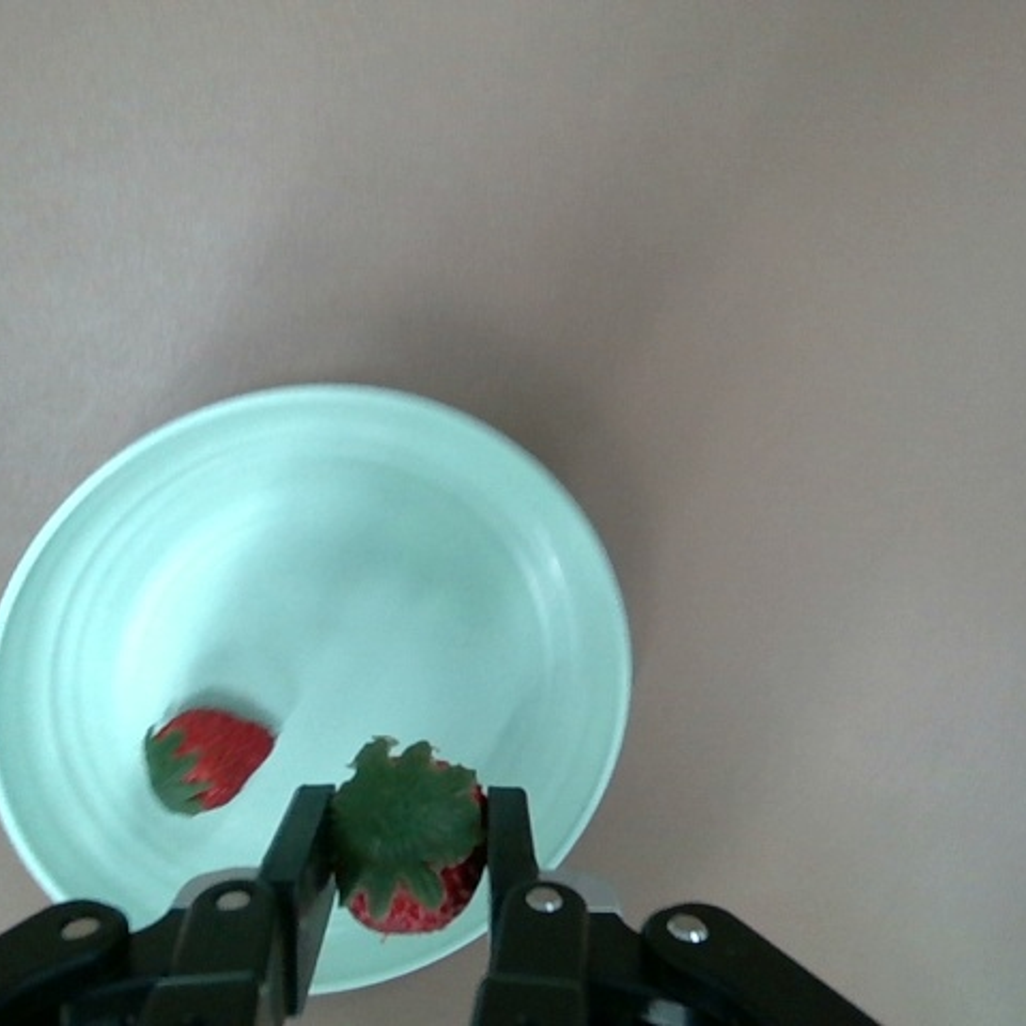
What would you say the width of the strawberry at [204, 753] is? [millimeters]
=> About 37 millimeters.
